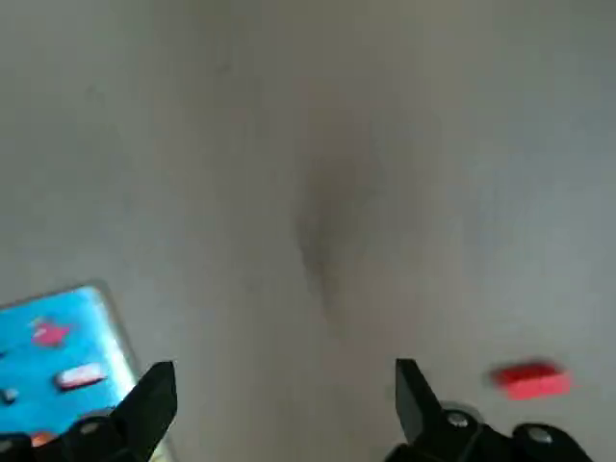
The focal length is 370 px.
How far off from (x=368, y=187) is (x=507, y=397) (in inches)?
5.85

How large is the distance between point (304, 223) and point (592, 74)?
16.3 centimetres

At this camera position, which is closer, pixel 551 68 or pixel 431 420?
pixel 431 420

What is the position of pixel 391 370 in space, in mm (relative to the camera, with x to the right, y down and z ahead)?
(48, 81, 218)

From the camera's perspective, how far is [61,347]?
224 mm

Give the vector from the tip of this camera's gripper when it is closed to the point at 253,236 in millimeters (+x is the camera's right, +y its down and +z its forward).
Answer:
(-23, -53, 53)

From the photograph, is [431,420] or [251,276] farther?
[251,276]

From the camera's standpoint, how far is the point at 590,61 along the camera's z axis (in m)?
0.184

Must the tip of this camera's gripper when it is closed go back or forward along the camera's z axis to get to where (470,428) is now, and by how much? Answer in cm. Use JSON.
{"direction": "back", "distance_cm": 6.3}

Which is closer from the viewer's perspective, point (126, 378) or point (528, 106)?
point (528, 106)

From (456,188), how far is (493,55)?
0.223 ft

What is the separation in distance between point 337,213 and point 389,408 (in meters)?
0.122

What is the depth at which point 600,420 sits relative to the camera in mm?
216

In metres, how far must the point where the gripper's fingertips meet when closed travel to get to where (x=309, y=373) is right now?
0.072

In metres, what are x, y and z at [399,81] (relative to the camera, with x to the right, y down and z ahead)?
(0.047, -0.078, 0.191)

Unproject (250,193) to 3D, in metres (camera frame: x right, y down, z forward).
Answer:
(-0.032, -0.021, 0.205)

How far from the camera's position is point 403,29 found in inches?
7.33

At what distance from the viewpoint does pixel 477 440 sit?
0.090m

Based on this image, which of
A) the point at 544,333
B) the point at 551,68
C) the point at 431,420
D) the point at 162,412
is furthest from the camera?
the point at 544,333

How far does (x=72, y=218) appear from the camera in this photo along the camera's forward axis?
213 mm

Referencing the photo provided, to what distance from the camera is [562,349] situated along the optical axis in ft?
0.690

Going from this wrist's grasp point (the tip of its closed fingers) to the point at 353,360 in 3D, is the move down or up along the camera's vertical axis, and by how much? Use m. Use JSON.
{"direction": "down", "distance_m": 0.020}

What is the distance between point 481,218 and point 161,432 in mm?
178

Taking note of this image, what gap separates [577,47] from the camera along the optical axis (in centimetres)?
18.3

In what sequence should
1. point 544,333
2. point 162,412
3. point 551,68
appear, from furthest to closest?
point 544,333
point 551,68
point 162,412

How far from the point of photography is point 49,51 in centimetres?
19.8
